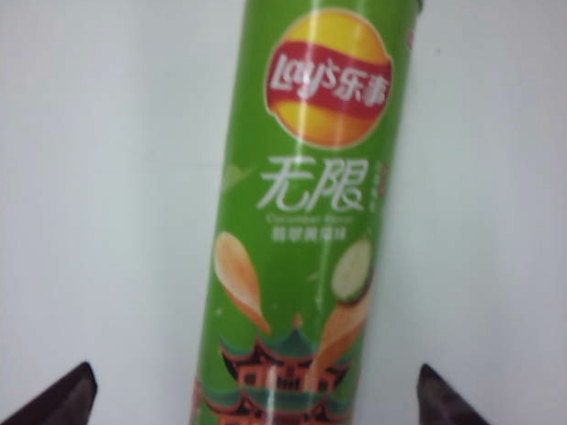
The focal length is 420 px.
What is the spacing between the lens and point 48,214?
0.762 feet

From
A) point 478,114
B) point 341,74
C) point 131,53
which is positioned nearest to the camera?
point 341,74

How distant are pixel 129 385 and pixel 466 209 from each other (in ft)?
0.63

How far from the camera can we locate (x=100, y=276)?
0.744 ft

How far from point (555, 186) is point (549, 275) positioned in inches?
1.54

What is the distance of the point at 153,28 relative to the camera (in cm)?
21.7

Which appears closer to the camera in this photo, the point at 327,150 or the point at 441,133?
the point at 327,150

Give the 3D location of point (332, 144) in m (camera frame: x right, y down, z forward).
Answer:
(0.015, -0.022, 0.131)

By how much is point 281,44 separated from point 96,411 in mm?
213

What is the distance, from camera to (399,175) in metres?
0.19

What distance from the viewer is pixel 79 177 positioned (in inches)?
8.96

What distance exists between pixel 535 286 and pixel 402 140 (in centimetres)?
8.7

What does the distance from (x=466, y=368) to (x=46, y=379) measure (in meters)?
0.22

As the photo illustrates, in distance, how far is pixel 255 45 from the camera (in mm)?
141

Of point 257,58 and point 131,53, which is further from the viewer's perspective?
point 131,53

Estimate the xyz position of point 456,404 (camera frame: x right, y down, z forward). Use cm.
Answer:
(3.7, 4.1, 8.9)

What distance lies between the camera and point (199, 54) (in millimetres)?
211

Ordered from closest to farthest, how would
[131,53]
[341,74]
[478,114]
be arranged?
[341,74] < [478,114] < [131,53]

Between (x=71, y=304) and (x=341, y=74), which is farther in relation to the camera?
(x=71, y=304)

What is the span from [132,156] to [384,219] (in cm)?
13.3

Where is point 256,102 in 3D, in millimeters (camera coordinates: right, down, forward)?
(-9, -37, 139)

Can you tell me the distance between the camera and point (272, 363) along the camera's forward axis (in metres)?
0.14

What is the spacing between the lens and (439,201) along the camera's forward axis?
0.19 meters
